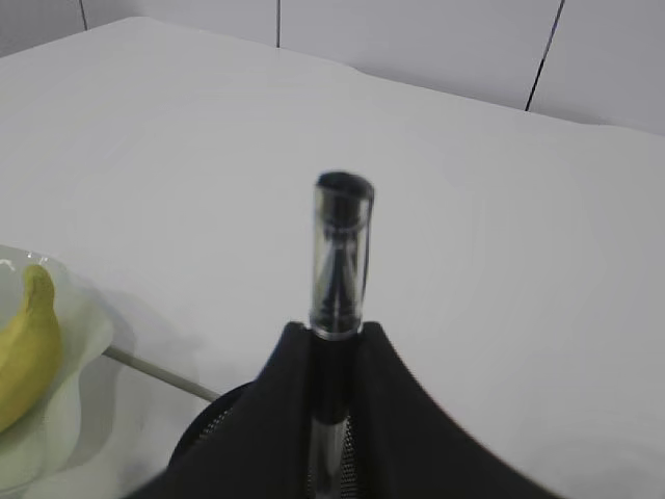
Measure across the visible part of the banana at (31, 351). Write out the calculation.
Actual size ≈ 8.0 cm
Opposite edges: (31, 265), (31, 408)
Apparent size = 408 - 265 = 143 px
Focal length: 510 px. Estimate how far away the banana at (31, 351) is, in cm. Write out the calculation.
Distance = focal length × actual size / apparent size = 510 × 8.0 / 143 = 28.5 cm
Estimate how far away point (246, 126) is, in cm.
61.4
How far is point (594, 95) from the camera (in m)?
0.694
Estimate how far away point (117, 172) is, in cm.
51.1
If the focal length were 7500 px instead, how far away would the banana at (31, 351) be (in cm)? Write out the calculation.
Distance = focal length × actual size / apparent size = 7500 × 8.0 / 143 = 419.6 cm
